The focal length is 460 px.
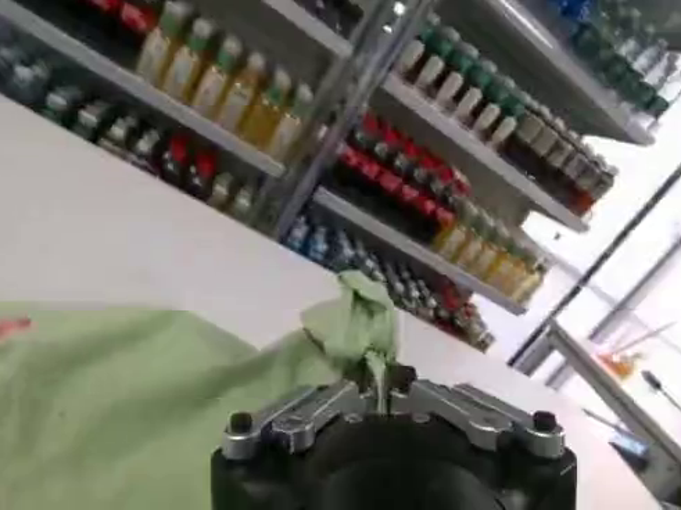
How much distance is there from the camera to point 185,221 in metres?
0.49

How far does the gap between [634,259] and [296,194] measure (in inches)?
81.85

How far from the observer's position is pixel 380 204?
1.40 metres

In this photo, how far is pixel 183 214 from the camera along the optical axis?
1.639 ft

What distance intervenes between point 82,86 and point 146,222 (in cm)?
109.7

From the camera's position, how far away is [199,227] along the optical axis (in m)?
0.49

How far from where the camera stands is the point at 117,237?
39.3 centimetres

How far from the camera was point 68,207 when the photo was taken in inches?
15.31

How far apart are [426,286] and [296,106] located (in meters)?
0.80

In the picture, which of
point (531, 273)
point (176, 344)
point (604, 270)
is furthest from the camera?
point (604, 270)

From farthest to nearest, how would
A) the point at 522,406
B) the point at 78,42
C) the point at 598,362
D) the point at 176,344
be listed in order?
1. the point at 598,362
2. the point at 78,42
3. the point at 522,406
4. the point at 176,344

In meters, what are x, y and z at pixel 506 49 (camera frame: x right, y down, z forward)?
(0.545, -0.673, 1.486)

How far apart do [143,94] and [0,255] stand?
0.95 meters

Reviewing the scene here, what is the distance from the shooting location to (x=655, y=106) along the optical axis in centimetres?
146.4

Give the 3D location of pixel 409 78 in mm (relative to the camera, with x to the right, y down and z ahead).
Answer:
(197, -499, 1293)

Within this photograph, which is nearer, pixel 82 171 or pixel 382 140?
pixel 82 171

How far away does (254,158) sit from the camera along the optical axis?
123.6 centimetres

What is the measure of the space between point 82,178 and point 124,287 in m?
0.16

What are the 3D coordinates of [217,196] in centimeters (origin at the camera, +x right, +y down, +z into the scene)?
(-34.1, -16.3, 127.9)

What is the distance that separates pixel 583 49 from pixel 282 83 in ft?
3.01

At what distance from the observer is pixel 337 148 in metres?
1.18

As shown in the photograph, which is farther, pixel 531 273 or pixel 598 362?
pixel 531 273

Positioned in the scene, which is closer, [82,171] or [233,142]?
[82,171]
